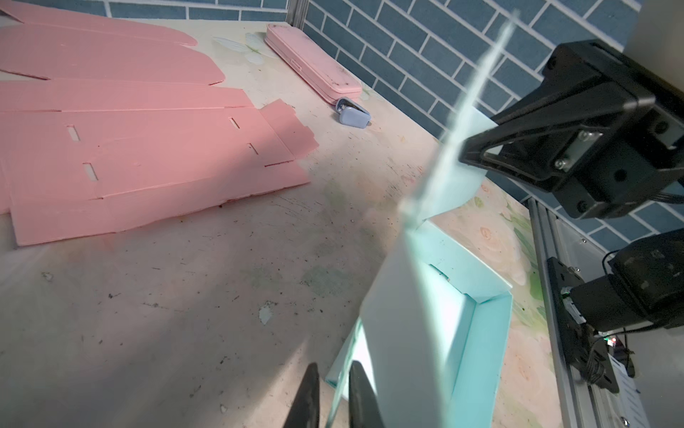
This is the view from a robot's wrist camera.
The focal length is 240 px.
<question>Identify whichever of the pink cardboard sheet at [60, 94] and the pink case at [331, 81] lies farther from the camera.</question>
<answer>the pink case</answer>
